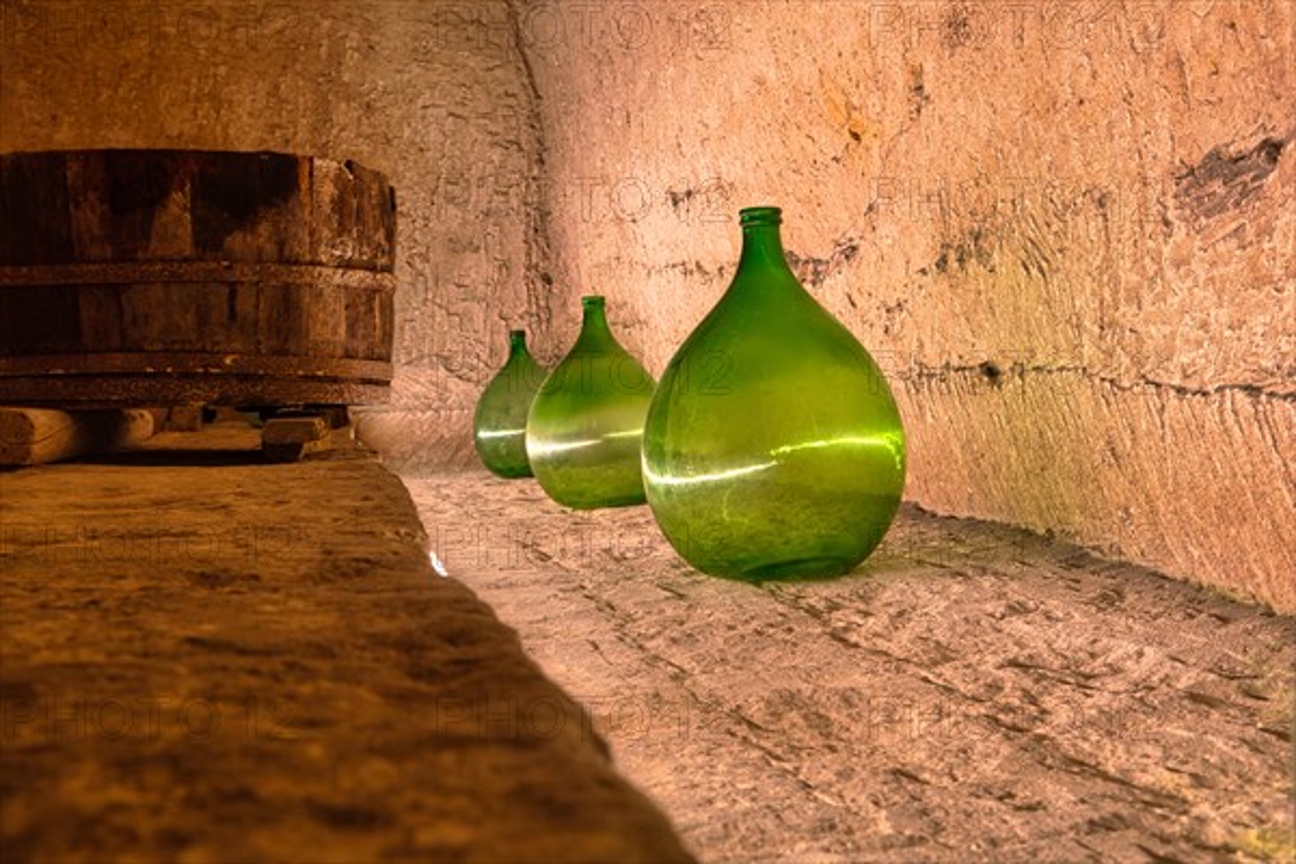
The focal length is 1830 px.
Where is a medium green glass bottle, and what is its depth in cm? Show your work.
Position in the image: (774, 433)
Opposite edges: (757, 208), (783, 575)
Apparent size = sqrt((783 - 757)**2 + (575 - 208)**2) = 368 px
Real size ~ 54.0 cm
Depth = focal length * real size / apparent size = 1830 * 54.0 / 368 = 268.5 cm
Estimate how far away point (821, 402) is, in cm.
266.7
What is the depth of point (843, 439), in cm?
266.5
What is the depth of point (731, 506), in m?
2.670
